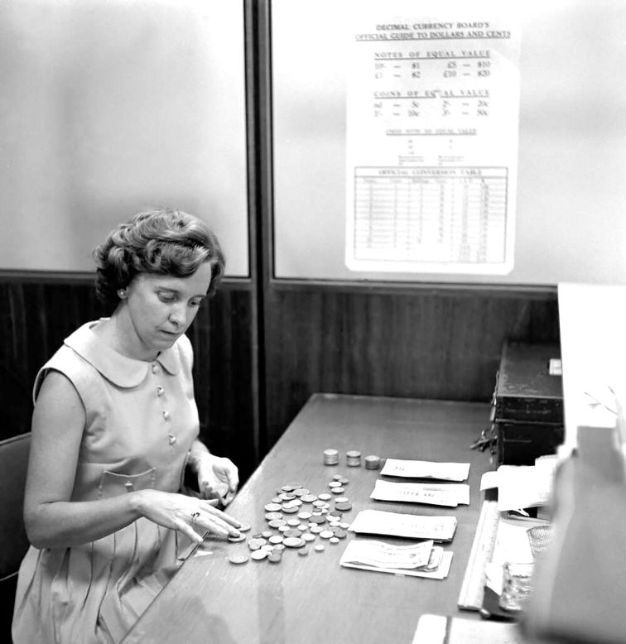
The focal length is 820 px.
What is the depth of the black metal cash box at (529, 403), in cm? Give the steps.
Endpoints: (529, 343), (528, 465)
Real span ≈ 28.3 cm
Span in the image = √((529 - 528)² + (465 - 343)²) = 122 px
Distance from the camera = focal length · real span / span in the image = 820 · 28.3 / 122 = 190.2 cm
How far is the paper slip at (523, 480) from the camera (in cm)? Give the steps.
Endpoints: (480, 490), (553, 475)
Real span ≈ 15.8 cm
Span in the image = √((553 - 480)² + (490 - 475)²) = 75 px
Distance from the camera = focal length · real span / span in the image = 820 · 15.8 / 75 = 172.7 cm
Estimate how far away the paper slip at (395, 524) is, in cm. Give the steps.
Endpoints: (352, 522), (456, 530)
Real span ≈ 20.6 cm
Span in the image = √((456 - 352)² + (530 - 522)²) = 104 px
Distance from the camera = focal length · real span / span in the image = 820 · 20.6 / 104 = 162.4 cm
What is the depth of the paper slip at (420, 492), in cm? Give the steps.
Endpoints: (371, 492), (469, 496)
Real span ≈ 21.6 cm
Span in the image = √((469 - 371)² + (496 - 492)²) = 98 px
Distance from the camera = focal length · real span / span in the image = 820 · 21.6 / 98 = 180.7 cm
